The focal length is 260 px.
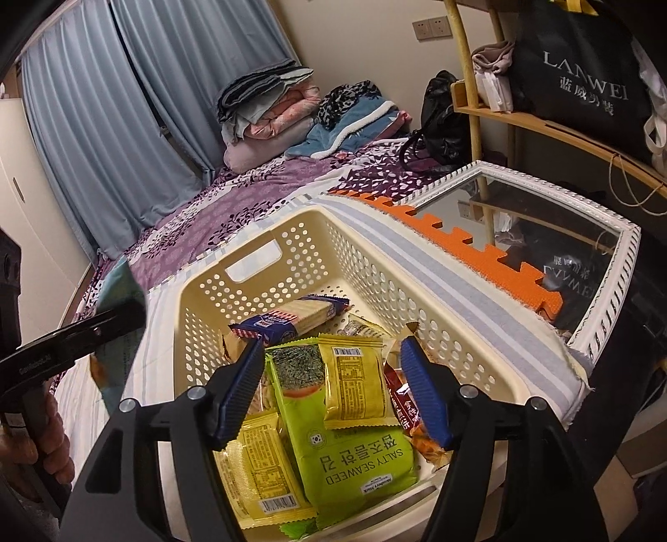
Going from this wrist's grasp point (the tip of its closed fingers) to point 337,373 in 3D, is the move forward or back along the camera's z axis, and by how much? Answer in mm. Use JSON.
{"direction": "forward", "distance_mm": 38}

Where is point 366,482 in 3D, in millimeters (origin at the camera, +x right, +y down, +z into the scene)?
(21, 128, 119)

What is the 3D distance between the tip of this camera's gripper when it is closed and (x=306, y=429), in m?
0.061

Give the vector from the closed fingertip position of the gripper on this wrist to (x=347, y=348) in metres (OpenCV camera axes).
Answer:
(0.010, 0.018, 0.058)

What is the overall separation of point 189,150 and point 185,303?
141.5 centimetres

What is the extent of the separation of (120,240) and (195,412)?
1.750 metres

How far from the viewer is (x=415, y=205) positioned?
429mm

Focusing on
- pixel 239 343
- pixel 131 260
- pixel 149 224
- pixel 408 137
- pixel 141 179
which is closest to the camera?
pixel 239 343

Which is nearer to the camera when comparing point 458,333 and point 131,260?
point 458,333

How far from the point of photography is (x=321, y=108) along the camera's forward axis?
3.555ft

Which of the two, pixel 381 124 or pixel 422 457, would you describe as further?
pixel 381 124

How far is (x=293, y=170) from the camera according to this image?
3.292 feet

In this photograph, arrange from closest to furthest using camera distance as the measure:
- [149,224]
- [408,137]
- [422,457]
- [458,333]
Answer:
1. [458,333]
2. [422,457]
3. [408,137]
4. [149,224]

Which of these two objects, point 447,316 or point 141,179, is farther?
point 141,179

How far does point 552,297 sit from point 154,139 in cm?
173.8

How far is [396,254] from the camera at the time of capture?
1.076 feet

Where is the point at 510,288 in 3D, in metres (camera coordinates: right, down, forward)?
(0.194, 0.015, 0.232)

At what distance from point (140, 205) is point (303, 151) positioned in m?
1.089

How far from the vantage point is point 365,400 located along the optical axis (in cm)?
15.8

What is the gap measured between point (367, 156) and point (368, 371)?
2.912 feet

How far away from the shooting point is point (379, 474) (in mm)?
126

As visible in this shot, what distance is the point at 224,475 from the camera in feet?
0.356

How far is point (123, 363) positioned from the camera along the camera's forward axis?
0.120 m

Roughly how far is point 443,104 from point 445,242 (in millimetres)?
561

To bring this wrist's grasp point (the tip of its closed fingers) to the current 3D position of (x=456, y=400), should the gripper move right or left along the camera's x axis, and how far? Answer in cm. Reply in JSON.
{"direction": "right", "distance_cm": 3.9}

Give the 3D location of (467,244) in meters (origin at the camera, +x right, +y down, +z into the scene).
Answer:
(0.176, -0.039, 0.302)

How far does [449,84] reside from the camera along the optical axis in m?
0.537
